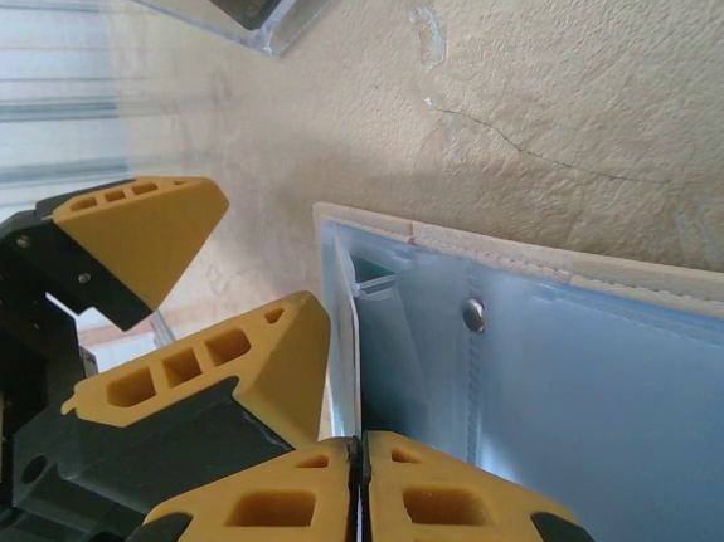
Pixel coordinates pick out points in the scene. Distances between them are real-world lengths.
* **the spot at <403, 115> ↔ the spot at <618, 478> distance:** 8.7 centimeters
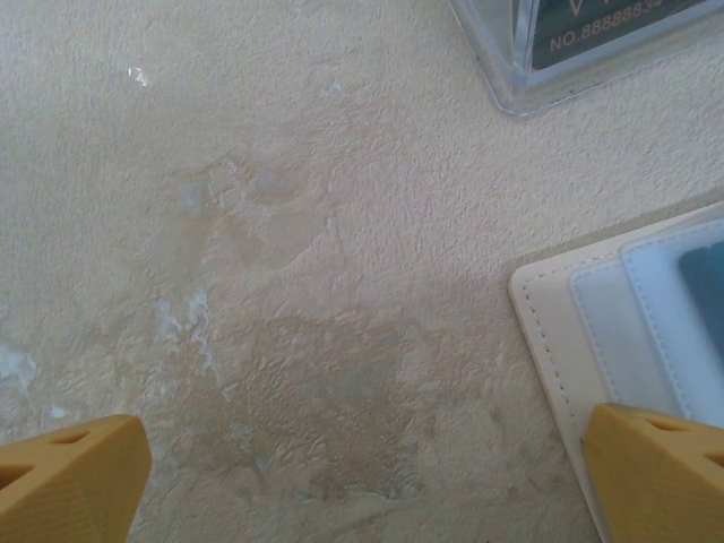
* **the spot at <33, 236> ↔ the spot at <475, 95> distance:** 12.0 centimeters
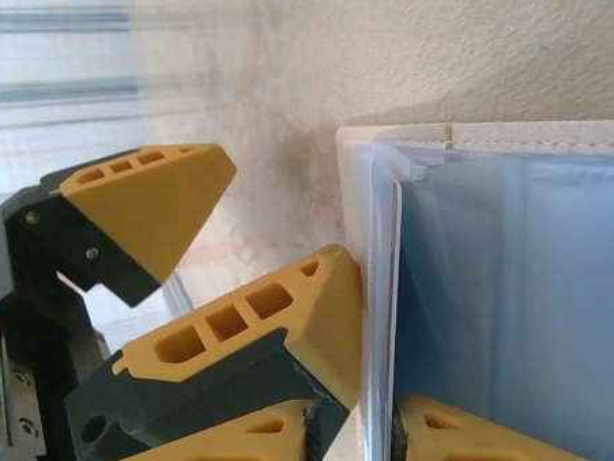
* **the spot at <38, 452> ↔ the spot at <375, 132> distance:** 11.3 centimeters
